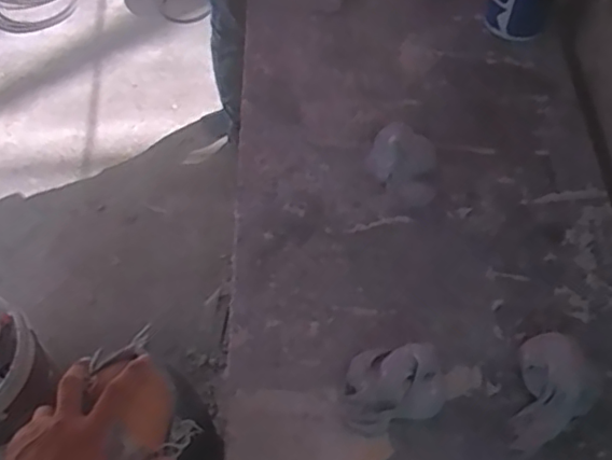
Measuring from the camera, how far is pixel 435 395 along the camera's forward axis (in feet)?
2.17

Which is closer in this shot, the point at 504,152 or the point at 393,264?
the point at 393,264

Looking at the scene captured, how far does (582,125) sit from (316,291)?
0.46 metres

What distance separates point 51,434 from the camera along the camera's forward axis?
1.784 feet

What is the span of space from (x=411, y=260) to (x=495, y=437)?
22.5 centimetres

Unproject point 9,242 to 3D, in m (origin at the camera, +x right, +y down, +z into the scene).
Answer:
(-0.817, 0.036, 1.735)

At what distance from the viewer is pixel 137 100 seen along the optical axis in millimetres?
1973

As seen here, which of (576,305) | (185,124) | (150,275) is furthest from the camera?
(185,124)

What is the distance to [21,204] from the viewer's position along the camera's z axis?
5.907 ft

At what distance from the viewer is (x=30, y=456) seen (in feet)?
1.75

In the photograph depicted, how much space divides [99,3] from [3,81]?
0.44 meters

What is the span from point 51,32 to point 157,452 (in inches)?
76.23

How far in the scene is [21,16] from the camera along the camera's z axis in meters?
2.20

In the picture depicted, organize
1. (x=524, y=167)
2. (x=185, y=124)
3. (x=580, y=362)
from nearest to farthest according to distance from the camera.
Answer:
(x=580, y=362), (x=524, y=167), (x=185, y=124)

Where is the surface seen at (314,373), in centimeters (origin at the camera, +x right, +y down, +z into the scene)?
(0.9, 16.2, 70.0)

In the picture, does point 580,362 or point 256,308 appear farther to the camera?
point 256,308

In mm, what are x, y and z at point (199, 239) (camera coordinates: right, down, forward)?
(-288, 26, 1695)

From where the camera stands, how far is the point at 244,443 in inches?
25.79

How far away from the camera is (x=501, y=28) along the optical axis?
3.145ft

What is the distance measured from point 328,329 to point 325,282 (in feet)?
0.20

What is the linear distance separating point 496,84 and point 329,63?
0.25 metres

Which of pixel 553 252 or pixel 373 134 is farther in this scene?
pixel 373 134

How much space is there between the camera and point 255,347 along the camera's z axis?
2.336 feet
